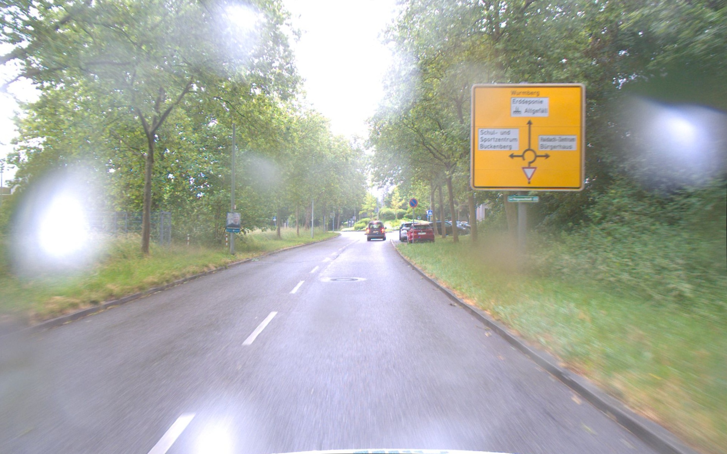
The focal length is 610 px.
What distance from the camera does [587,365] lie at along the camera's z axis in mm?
6137

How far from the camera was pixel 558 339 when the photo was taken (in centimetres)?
721

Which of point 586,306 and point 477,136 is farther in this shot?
point 477,136

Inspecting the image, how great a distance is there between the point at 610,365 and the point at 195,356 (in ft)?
15.0

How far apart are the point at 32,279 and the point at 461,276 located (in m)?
9.93

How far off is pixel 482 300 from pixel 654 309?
108 inches

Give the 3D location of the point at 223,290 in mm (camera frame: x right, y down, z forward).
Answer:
(-3528, 1550, 14838)

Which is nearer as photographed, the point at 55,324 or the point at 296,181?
the point at 55,324

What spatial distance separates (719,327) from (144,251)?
19.6m

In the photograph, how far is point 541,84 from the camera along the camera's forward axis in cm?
1511

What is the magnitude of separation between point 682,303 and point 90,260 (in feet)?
52.6

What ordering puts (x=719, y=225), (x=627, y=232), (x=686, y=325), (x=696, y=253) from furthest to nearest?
(x=627, y=232) → (x=719, y=225) → (x=696, y=253) → (x=686, y=325)

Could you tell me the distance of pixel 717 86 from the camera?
517 inches

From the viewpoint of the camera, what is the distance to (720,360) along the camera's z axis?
230 inches

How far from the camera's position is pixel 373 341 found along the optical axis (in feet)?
26.5

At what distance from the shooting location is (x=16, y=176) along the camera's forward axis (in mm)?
33963

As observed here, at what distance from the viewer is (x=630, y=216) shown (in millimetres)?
17215

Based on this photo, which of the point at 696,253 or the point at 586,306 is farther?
the point at 696,253

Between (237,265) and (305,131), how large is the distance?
30.6 meters

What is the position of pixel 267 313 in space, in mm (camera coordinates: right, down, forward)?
(-1793, 1499, 10710)

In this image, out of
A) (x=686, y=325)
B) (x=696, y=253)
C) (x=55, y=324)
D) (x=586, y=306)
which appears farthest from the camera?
(x=696, y=253)

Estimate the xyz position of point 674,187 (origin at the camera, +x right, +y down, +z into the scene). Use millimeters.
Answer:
(9162, -1016, 18360)

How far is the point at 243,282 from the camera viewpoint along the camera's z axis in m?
16.6
